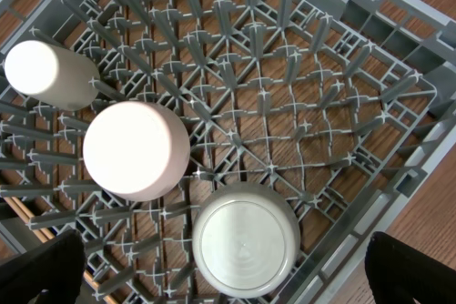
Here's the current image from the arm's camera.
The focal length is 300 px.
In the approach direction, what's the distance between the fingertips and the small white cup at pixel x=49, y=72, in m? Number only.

0.232

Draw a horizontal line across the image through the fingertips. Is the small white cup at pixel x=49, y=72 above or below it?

above

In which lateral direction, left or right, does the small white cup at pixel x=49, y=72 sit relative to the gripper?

left

